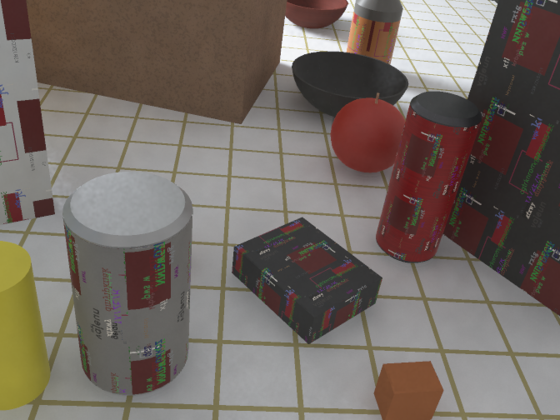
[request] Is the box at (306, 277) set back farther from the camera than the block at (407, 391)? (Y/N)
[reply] Y
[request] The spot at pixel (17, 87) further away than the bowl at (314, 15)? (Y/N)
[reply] N
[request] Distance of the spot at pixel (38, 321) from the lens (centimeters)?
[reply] In camera coordinates, the spot at pixel (38, 321) has a depth of 33.0 centimeters.
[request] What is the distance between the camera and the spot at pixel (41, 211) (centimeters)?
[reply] The range from the camera to the spot at pixel (41, 211) is 48.2 centimeters.
